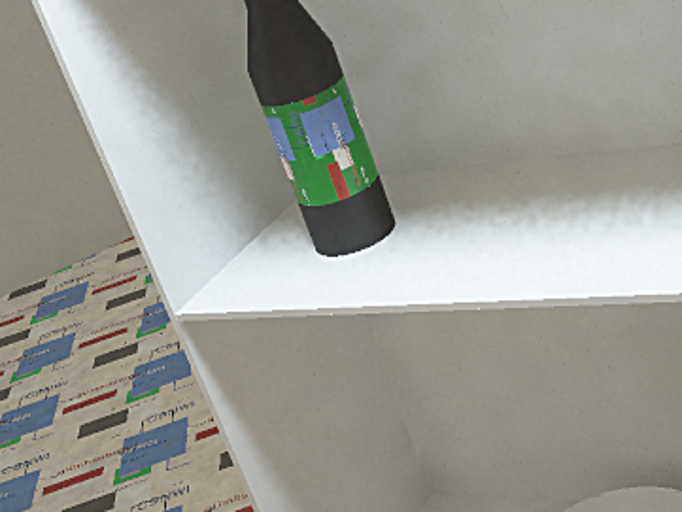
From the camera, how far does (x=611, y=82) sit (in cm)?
85.4

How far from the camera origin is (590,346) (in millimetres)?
980

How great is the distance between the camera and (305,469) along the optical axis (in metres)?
0.997

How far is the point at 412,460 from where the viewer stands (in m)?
1.127

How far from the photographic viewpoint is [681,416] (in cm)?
97.3

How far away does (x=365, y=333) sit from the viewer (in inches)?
42.36

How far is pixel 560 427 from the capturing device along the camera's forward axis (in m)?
1.038

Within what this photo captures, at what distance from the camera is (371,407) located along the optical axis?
1.077 metres

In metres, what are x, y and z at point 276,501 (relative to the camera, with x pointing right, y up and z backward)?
(-0.047, -0.183, -0.966)

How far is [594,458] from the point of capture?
1037mm
